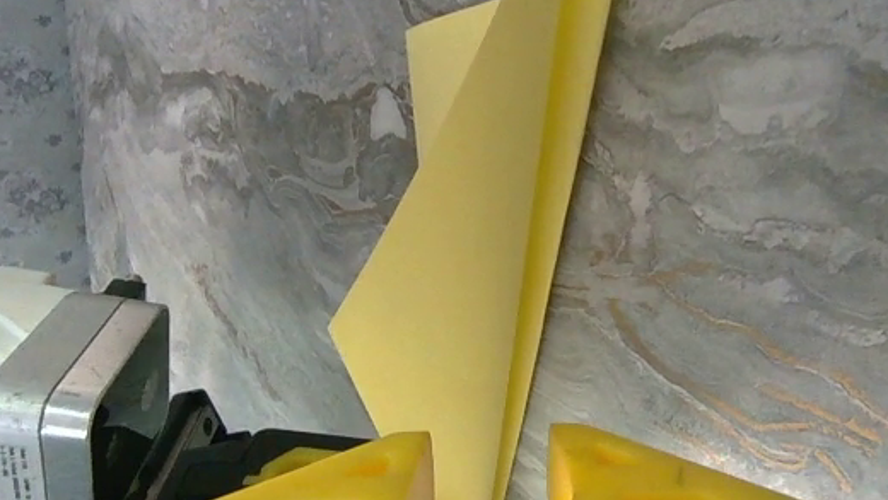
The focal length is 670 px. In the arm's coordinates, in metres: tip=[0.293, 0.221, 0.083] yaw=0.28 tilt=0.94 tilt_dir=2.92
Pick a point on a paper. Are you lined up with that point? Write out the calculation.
Paper: pixel (438, 325)
Spot straight below the gripper: (741, 365)
Error right in the image ≈ -0.058 m
Error up in the image ≈ 0.005 m
Image right, in the arm's axes = (cos(yaw), sin(yaw)) = (cos(0.28), sin(0.28)) = (0.961, 0.276)
Image up, in the arm's axes = (-sin(yaw), cos(yaw)) = (-0.276, 0.961)
Move = error right * image right + error up * image up = -0.058 * (0.961, 0.276) + 0.005 * (-0.276, 0.961) = (-0.057, -0.011) m
Target = tip + move = (0.293, 0.221) + (-0.057, -0.011) = (0.236, 0.210) m
Distance to move = sqrt((-0.057)^2 + (-0.011)^2) = 0.058 m
Lined up (within 0.02 m)? 0.058 >= 0.02, so no
